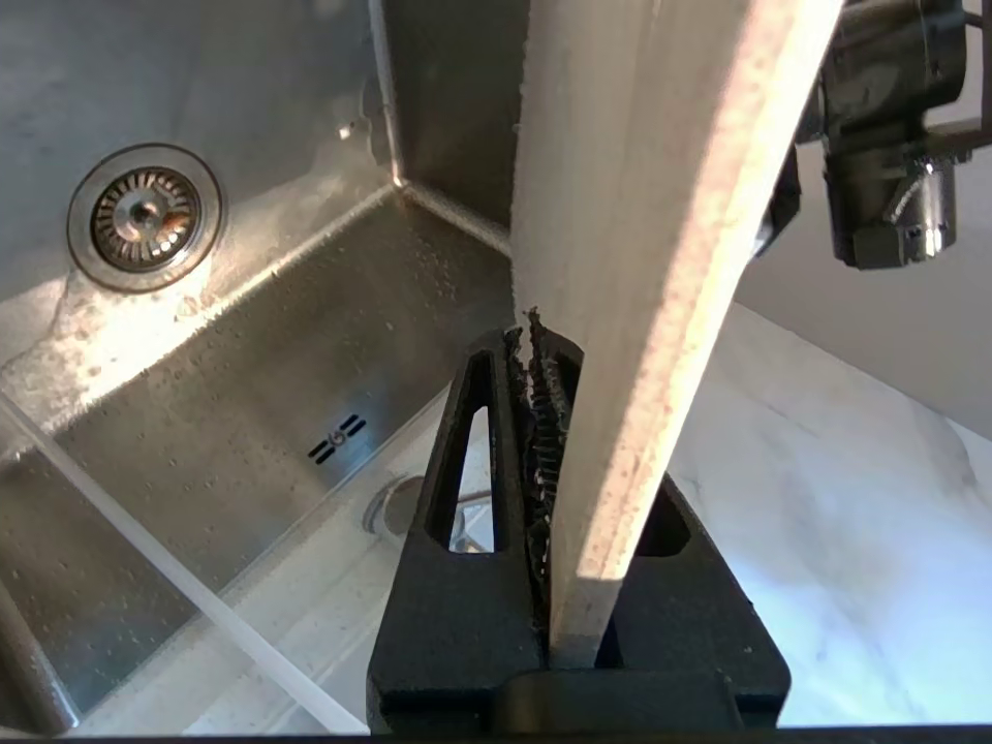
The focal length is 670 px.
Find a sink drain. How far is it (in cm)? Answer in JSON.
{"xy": [146, 205], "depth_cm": 48.0}
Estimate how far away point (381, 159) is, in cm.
62.5
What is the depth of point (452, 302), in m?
0.584
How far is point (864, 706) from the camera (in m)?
0.486
